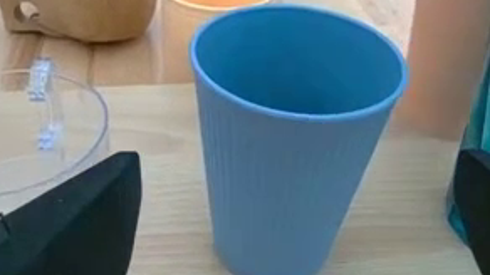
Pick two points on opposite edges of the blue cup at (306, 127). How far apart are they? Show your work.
Physical size ~ 11.5 cm
Edges: (292, 6), (323, 264)
Apparent size = sqrt((323 - 292)**2 + (264 - 6)**2) = 260 px
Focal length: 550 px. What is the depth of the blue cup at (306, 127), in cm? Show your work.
Depth = focal length * physical size / apparent size = 550 * 11.5 / 260 = 24.3 cm
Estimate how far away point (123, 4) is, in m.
0.469
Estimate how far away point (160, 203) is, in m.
0.280
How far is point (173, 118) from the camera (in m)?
0.339
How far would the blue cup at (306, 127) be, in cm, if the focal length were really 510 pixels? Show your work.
Depth = focal length * physical size / apparent size = 510 * 11.5 / 260 = 22.6 cm
